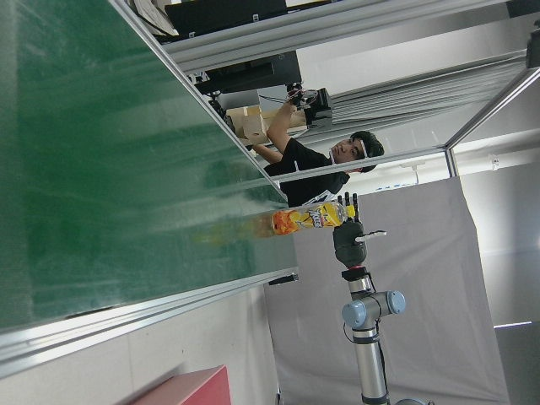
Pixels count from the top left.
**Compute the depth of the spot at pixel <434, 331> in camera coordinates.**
It's roughly 63 inches from the lens.

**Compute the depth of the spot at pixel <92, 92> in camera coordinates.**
It's roughly 11 inches from the lens.

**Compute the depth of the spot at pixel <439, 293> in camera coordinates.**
It's roughly 64 inches from the lens.

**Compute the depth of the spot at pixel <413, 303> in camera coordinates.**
It's roughly 64 inches from the lens.

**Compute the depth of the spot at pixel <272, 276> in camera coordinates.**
It's roughly 35 inches from the lens.

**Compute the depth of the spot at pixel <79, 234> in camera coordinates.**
It's roughly 9 inches from the lens.

